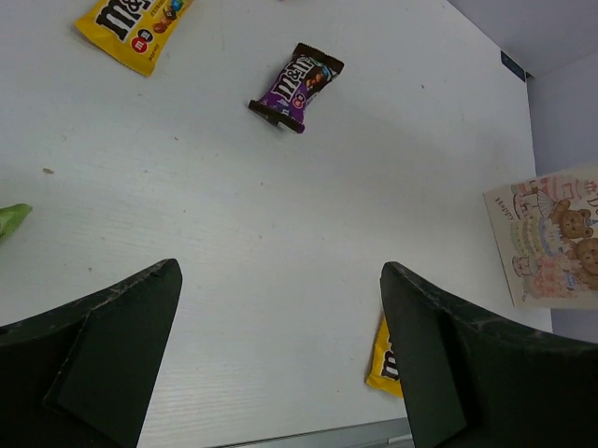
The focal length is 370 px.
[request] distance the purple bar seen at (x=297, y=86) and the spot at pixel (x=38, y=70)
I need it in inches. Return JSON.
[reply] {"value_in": 9.2}
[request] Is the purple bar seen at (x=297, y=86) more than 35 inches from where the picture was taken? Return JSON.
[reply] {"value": false}
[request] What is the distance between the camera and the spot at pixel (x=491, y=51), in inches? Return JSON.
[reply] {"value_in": 29.6}
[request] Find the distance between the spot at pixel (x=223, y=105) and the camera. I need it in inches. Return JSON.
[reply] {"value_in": 14.5}
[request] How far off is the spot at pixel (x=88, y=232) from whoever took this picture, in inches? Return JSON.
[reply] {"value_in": 11.1}
